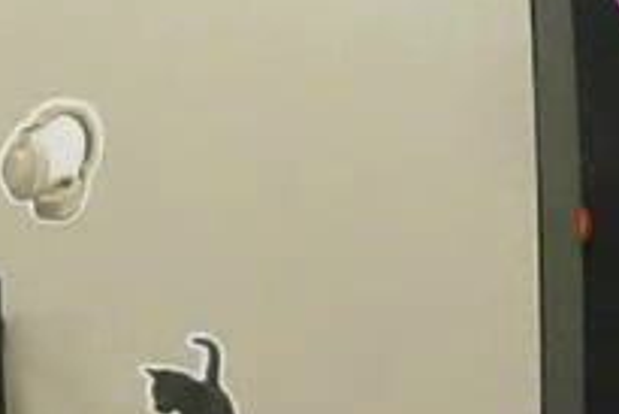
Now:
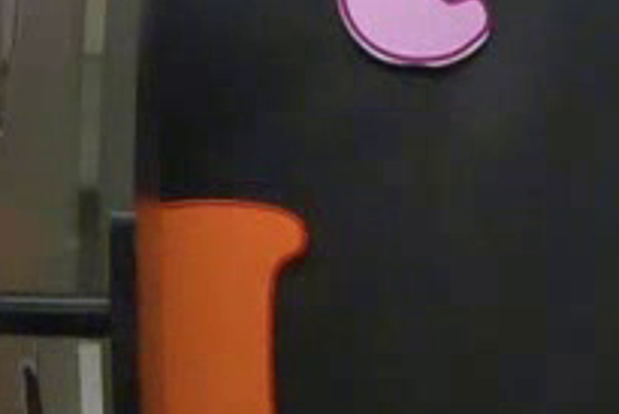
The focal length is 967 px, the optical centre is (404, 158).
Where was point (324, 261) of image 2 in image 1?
[609, 249]
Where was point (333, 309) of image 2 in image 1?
out of view
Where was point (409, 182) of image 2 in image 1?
out of view
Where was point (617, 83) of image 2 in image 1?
out of view
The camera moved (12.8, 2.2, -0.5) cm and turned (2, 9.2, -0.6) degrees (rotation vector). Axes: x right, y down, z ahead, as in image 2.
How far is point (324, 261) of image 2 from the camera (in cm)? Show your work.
Same point in image 1: (609, 249)
Lens distortion: too large to triangulate
Estimated depth: about 94.3 cm
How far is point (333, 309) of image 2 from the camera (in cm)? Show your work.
Same point in image 1: out of view, so can't triangulate
Estimated depth: about 93.6 cm
